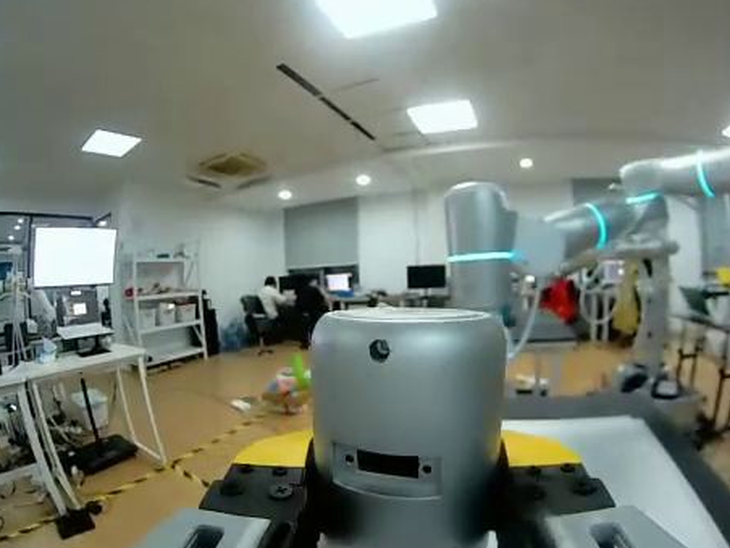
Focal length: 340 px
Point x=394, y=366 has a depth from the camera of 69 mm.
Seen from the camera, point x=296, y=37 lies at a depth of 1849 mm.
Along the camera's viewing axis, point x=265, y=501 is 64 mm out.
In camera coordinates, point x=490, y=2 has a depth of 1463 mm.
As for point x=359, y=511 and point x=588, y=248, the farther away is point x=588, y=248.
